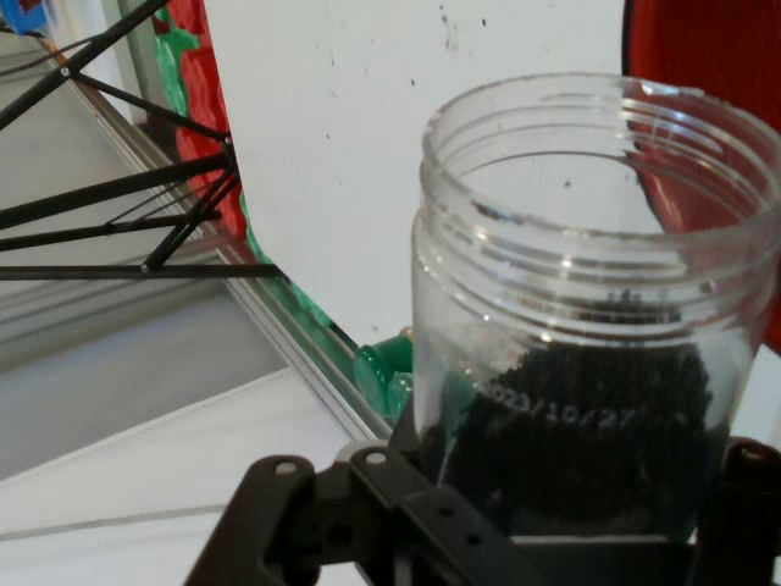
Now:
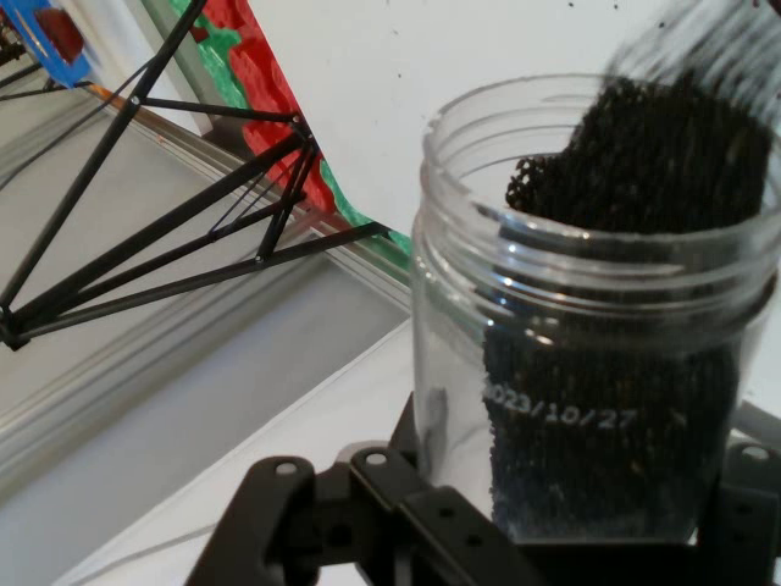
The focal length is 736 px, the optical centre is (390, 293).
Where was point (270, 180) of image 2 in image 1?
[190, 188]
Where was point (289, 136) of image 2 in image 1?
[219, 153]
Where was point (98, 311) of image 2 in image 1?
out of view
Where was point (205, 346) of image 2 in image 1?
[66, 338]
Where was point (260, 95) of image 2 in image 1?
[201, 106]
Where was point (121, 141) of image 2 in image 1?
[49, 100]
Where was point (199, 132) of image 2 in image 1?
[131, 120]
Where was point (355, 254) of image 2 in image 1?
[252, 289]
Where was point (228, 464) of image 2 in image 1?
[47, 471]
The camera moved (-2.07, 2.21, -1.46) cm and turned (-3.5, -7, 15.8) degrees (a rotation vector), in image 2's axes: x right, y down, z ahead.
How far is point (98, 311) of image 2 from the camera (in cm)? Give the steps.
In image 1: out of view, so can't triangulate
Depth by eye ≈ 83.1 cm
